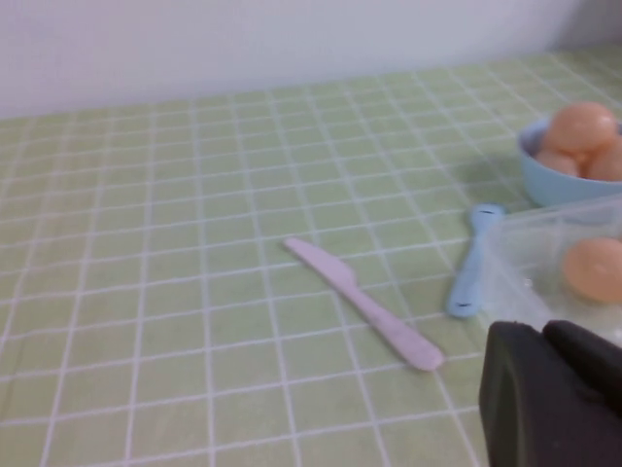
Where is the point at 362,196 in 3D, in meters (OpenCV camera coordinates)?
(0.047, -0.041, 0.560)

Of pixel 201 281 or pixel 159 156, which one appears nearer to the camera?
pixel 201 281

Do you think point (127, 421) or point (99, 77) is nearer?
point (127, 421)

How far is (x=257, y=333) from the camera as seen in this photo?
42.0cm

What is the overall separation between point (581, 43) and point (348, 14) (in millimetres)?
341

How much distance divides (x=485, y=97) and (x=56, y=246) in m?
0.51

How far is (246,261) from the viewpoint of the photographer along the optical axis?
0.49 m

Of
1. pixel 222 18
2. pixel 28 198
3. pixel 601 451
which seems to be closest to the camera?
pixel 601 451

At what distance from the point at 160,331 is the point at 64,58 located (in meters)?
0.44

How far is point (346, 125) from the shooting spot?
685mm

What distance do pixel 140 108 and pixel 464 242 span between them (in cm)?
46.4

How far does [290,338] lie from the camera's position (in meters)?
0.41

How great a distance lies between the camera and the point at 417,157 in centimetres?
61.4

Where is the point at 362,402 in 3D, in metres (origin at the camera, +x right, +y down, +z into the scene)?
(0.031, 0.100, 0.366)

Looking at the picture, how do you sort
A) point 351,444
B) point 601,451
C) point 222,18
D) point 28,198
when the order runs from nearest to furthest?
1. point 601,451
2. point 351,444
3. point 28,198
4. point 222,18

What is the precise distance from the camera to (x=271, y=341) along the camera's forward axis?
0.41 meters

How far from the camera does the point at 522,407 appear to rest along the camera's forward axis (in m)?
0.08

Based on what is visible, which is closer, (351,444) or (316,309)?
(351,444)

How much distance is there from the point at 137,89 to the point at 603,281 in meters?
0.59

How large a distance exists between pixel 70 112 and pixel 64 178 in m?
0.18

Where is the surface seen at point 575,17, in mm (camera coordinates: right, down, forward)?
(355, -300, 804)

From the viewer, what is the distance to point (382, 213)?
533 mm

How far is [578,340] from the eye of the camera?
10.4 centimetres
